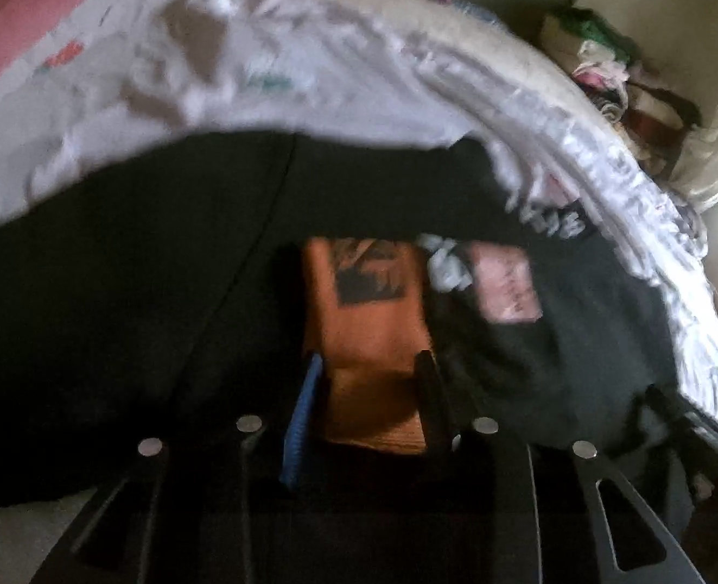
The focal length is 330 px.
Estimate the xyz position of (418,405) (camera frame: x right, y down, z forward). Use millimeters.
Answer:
(21, 41, 114)

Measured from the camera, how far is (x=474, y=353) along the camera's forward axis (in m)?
0.138

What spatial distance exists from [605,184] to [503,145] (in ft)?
0.770

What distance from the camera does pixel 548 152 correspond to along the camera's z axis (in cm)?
33.0

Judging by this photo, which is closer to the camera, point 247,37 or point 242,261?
point 242,261

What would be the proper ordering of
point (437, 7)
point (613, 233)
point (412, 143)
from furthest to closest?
point (437, 7) → point (613, 233) → point (412, 143)

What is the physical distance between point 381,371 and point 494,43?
111.6 centimetres

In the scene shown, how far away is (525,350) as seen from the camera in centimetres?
14.7

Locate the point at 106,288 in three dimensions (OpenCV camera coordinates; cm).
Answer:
(-9.2, 0.0, 9.7)

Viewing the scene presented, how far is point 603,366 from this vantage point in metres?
0.165

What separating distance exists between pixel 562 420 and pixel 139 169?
9.23 inches

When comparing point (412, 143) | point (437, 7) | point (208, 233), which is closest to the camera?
point (208, 233)

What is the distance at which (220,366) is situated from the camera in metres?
0.105

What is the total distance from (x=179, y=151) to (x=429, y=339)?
0.461 ft

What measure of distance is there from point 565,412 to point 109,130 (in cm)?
29.9

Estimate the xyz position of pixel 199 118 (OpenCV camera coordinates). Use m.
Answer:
(-0.093, -0.100, 0.160)

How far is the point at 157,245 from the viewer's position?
0.110 meters

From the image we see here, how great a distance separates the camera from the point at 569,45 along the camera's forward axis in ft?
3.368

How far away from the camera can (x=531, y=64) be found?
2.633 feet

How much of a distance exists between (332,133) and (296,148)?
0.051 m

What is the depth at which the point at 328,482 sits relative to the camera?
9.9cm

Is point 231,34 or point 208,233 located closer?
point 208,233
